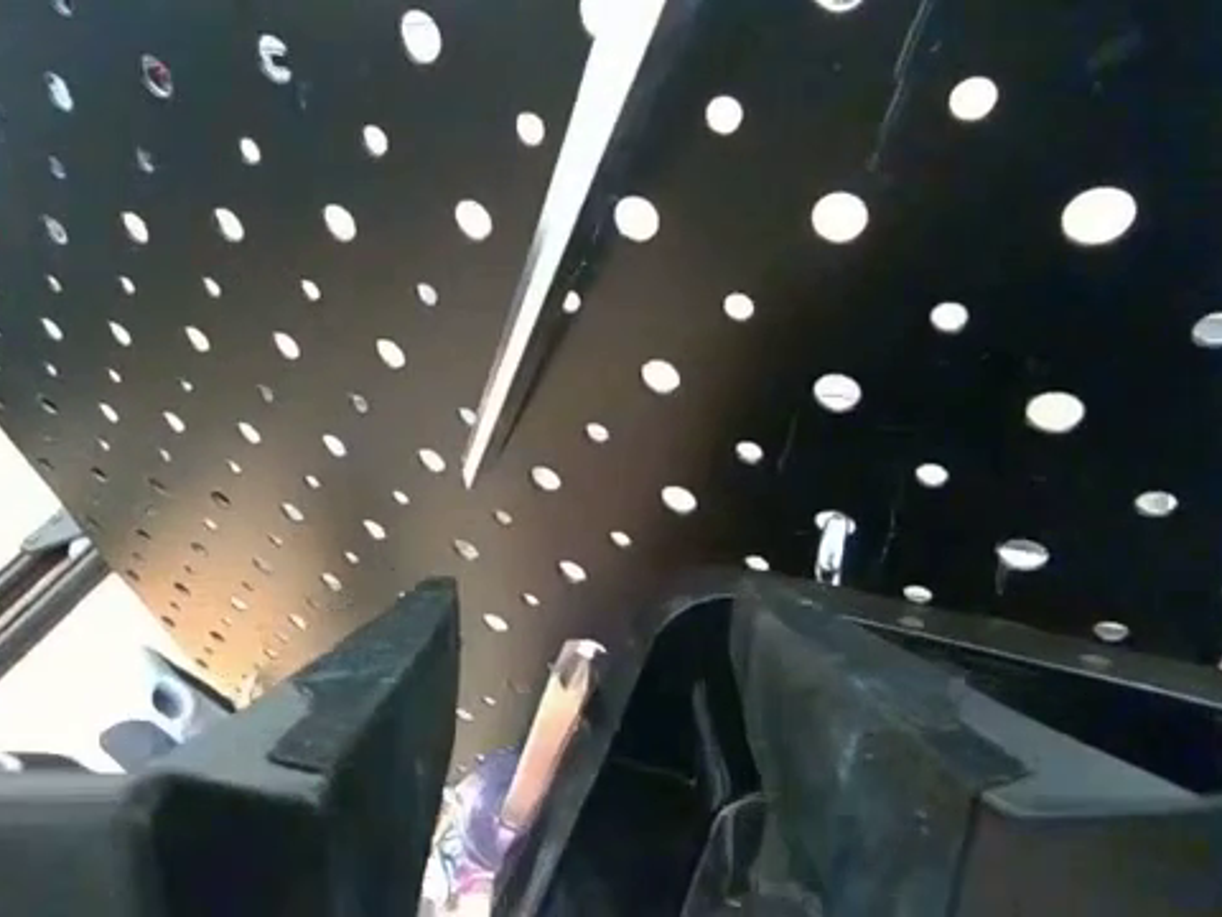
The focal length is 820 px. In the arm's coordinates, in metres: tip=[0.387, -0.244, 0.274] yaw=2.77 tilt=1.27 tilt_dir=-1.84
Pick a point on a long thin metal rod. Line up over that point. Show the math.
Long thin metal rod: at (543, 230)
Going straight down, the gripper lands at: (634, 692)
Error right in the picture ≈ 0.005 m (measured in the arm's xy plane; from this camera angle, the point appears left of the landing spot)
Error up in the picture ≈ 0.019 m
Picture right, in the arm's axes = (cos(yaw), sin(yaw)) = (cos(2.77), sin(2.77)) = (-0.932, 0.363)
Picture up, in the arm's axes = (-sin(yaw), cos(yaw)) = (-0.363, -0.932)
Move = error right * picture right + error up * picture up = 0.005 * (-0.932, 0.363) + 0.019 * (-0.363, -0.932) = (-0.012, -0.016) m
New position = tip + move = (0.387, -0.244) + (-0.012, -0.016) = (0.375, -0.260) m
Length of the move = sqrt((-0.012)^2 + (-0.016)^2) = 0.02000 m
Lined up already (within 0.02 m)? 0.02000 >= 0.02, so no
